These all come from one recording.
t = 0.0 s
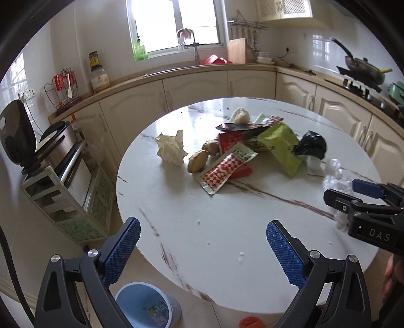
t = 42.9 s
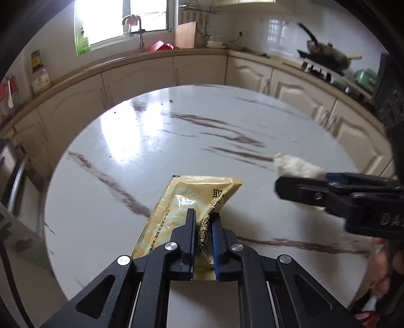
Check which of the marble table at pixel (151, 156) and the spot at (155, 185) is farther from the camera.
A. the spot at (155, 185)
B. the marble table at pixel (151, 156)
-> B
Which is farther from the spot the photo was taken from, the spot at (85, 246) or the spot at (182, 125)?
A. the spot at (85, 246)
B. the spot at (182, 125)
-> B
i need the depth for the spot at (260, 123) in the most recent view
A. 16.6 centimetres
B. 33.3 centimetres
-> B
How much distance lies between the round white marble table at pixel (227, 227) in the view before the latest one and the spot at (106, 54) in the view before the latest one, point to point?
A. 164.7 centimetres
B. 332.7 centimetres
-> A
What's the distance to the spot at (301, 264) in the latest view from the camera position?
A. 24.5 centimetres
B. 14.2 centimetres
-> B
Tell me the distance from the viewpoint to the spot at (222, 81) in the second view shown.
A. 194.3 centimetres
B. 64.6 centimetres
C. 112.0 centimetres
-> C
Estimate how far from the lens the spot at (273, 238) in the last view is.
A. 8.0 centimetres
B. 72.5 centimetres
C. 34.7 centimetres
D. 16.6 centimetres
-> D
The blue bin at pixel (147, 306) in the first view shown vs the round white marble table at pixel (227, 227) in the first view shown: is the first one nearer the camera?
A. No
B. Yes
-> A
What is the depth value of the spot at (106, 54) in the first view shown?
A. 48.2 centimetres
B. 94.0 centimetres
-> B
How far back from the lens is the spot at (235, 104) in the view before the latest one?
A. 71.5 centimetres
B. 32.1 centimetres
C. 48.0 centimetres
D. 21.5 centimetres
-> C
